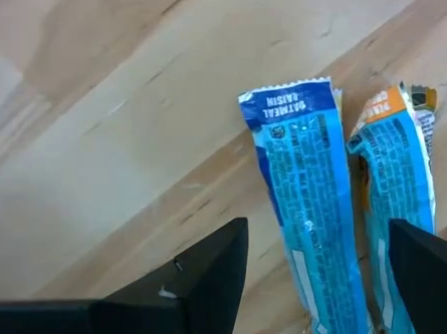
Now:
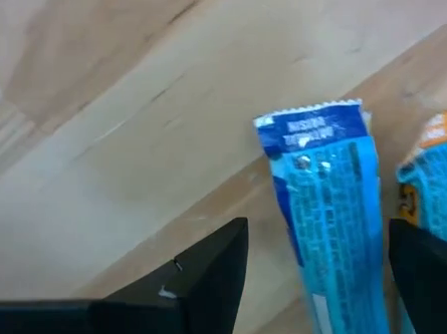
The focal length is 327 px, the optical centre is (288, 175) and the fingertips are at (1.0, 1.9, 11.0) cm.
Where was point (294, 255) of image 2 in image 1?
[275, 215]
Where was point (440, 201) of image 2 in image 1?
[386, 167]
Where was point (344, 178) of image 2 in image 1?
[314, 144]
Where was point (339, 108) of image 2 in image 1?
[310, 85]
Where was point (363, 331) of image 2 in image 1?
[337, 281]
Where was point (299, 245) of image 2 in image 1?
[279, 205]
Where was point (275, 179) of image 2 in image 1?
[257, 148]
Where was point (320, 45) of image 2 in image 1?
[294, 31]
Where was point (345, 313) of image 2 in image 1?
[320, 266]
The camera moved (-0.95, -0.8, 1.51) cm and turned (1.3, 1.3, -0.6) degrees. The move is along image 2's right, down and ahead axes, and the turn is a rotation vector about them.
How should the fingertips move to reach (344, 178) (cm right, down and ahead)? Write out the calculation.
Match in image 1: (314, 144)
Lens distortion: small
Corrected for the turn = (314, 144) rotated by (-1.3, -1.3, 0.6) degrees = (307, 152)
Shift in x = 307 - 344 = -37 px
Pixels from centre = 307 - 288 = 19 px
Depth = (focal length * move right - pixels from centre * move ahead) / shift = (327 * (-0.95) - 19 * 1.51) / (-37) = (-310.65 - 28.69) / (-37) = -339.34 / (-37) = 9.2 cm
Right of the camera = (x - centre x) * depth / focal length = (344 - 288) * 9.2 / 327 = 1.6 cm
Down from the camera = (y - centre y) * depth / focal length = (178 - 175) * 9.2 / 327 = 0.1 cm
From the fingertips = (right, down, depth) - fingertips = (1.6, 0.1, 9.2) - (1.0, 1.9, 11.0) = (0.6, -1.8, -1.8) cm
Between the fingers? no
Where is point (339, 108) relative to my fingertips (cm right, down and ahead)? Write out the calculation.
Match in image 1: (310, 85)
Lens distortion: small
Corrected for the turn = (310, 85) rotated by (-1.3, -1.3, 0.6) degrees = (303, 93)
Shift in x = 303 - 339 = -36 px
Pixels from centre = 303 - 288 = 15 px
Depth = (focal length * move right - pixels from centre * move ahead) / shift = (327 * (-0.95) - 15 * 1.51) / (-36) = (-310.65 - 22.65) / (-36) = -333.3 / (-36) = 9.3 cm
Right of the camera = (x - centre x) * depth / focal length = (339 - 288) * 9.3 / 327 = 1.5 cm
Down from the camera = (y - centre y) * depth / focal length = (108 - 175) * 9.3 / 327 = -1.9 cm
From the fingertips = (right, down, depth) - fingertips = (1.5, -1.9, 9.3) - (1.0, 1.9, 11.0) = (0.5, -3.8, -1.7) cm
Between the fingers? no
